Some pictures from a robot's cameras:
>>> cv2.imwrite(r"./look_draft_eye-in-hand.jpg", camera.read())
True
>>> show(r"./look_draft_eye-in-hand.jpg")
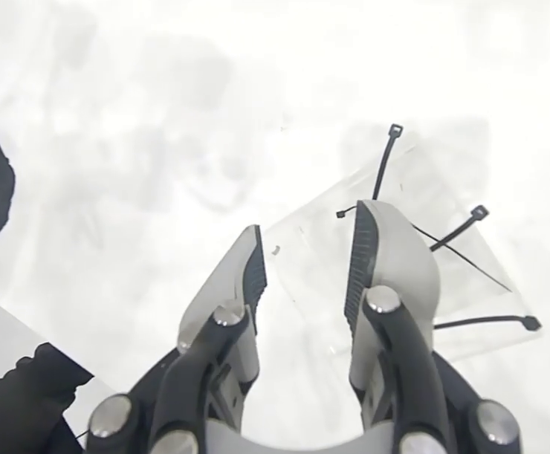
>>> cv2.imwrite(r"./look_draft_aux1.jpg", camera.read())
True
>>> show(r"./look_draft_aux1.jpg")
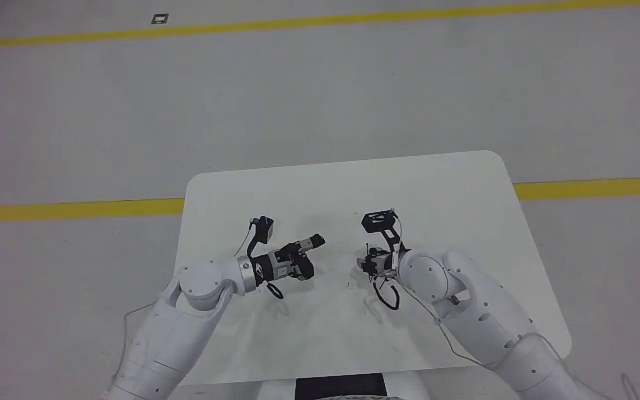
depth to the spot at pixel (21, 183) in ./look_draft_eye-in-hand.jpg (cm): 34
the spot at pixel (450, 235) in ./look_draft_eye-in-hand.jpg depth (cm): 16
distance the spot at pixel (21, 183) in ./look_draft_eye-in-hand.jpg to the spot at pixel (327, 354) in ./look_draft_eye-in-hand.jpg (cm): 32
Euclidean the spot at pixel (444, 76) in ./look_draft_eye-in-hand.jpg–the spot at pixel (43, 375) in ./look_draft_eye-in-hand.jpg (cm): 102
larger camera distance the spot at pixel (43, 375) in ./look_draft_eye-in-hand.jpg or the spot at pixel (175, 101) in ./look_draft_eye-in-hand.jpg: spot at pixel (43, 375) in ./look_draft_eye-in-hand.jpg
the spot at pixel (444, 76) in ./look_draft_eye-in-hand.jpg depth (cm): 15
